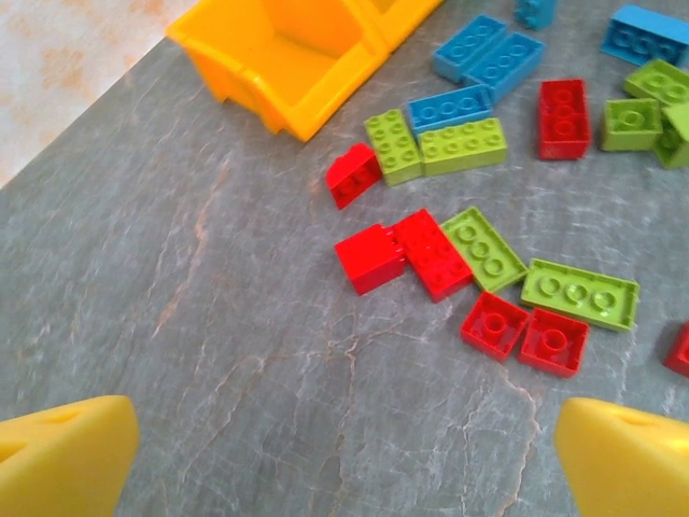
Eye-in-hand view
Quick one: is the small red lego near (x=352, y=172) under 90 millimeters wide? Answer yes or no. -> Yes
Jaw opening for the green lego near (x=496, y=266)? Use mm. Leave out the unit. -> 30
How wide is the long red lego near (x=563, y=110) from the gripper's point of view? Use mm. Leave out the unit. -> 36
